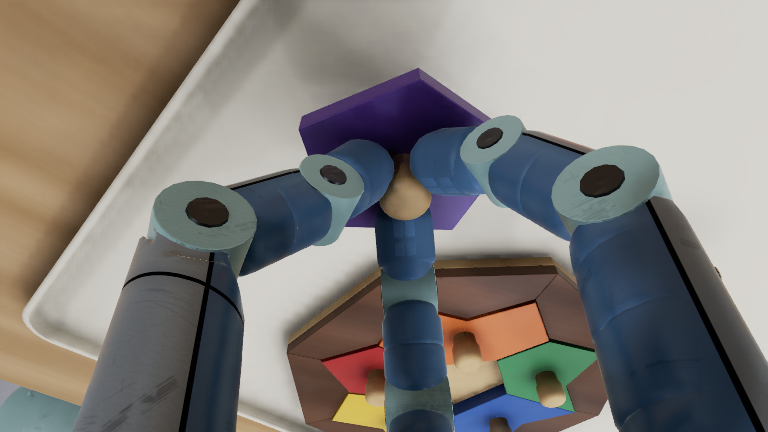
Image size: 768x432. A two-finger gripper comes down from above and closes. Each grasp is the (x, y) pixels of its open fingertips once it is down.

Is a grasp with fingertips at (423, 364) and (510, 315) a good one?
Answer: Yes

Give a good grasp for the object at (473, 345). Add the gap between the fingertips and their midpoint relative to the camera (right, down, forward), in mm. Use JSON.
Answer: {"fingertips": [[430, 345], [499, 336]], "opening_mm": 37, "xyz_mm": [44, 67, 245]}

